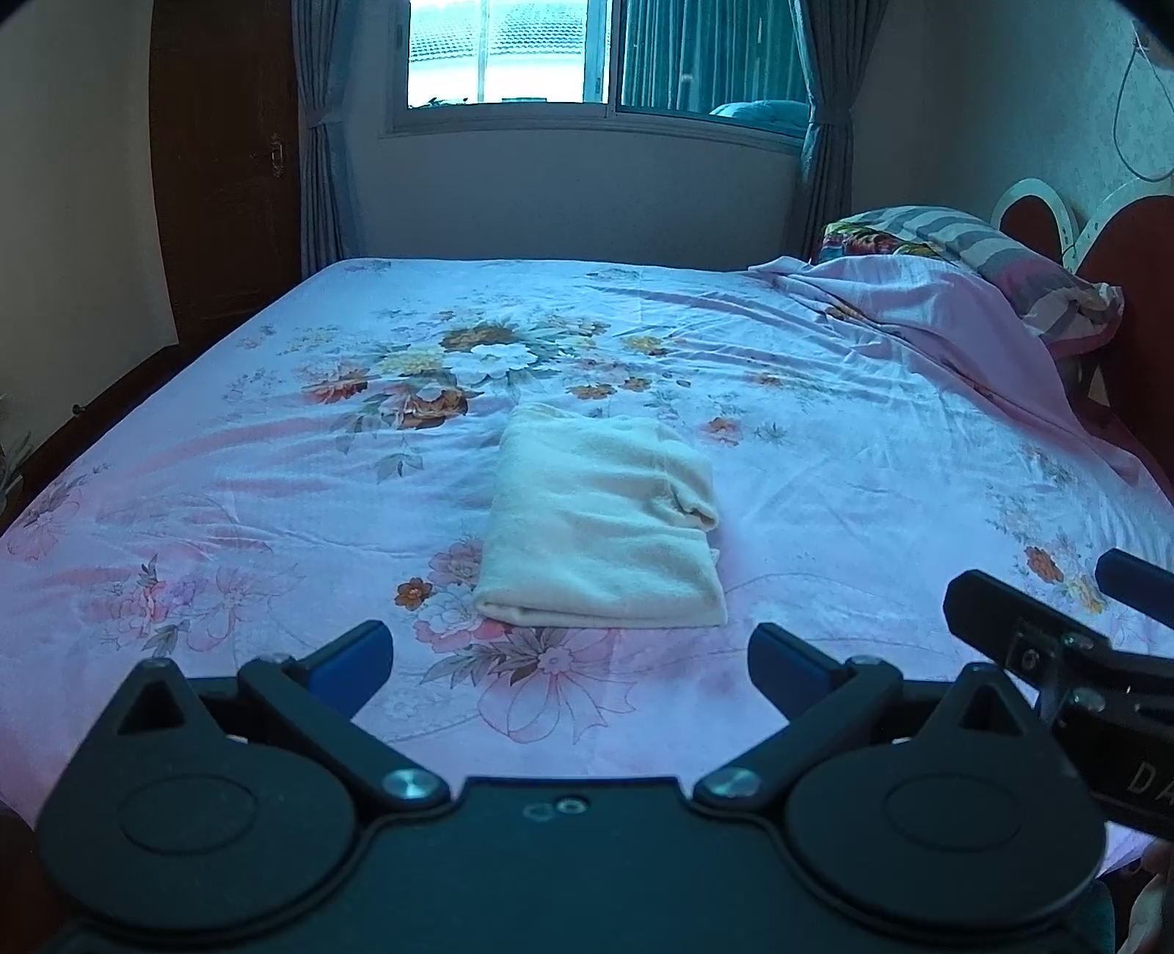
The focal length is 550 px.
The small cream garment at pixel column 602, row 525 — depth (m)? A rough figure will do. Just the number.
0.44
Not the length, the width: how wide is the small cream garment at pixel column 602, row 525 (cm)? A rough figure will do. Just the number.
19
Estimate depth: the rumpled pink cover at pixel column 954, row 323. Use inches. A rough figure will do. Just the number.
32
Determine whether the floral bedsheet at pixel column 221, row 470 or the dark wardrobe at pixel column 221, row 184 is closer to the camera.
floral bedsheet
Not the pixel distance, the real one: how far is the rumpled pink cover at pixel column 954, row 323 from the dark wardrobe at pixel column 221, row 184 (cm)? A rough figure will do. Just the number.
268
